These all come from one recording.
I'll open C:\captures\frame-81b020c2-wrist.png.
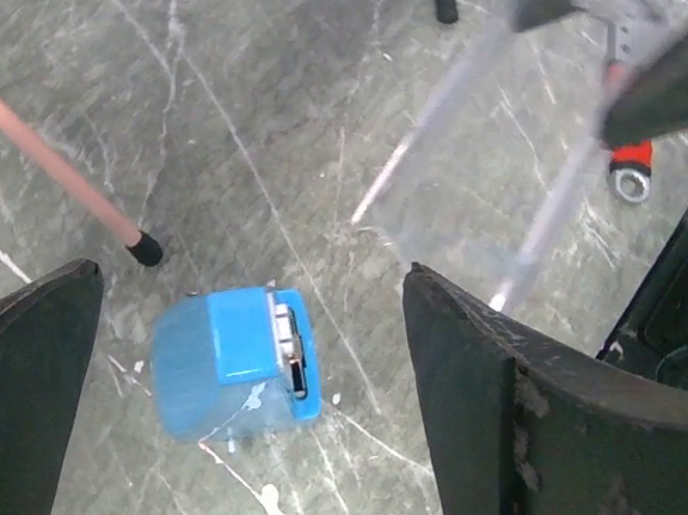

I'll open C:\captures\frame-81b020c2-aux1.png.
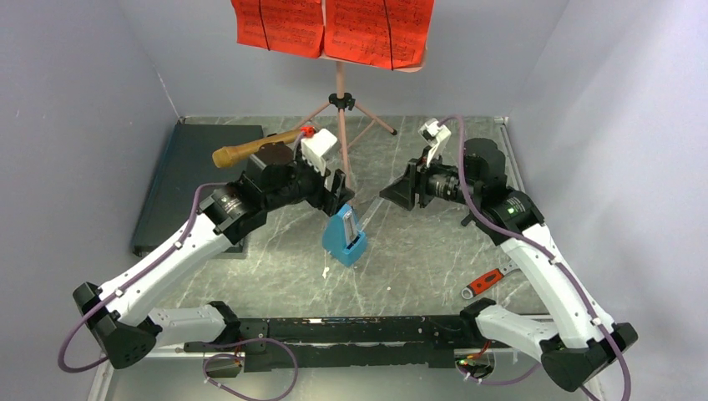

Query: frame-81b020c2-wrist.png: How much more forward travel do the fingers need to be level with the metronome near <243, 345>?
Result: 29 millimeters.
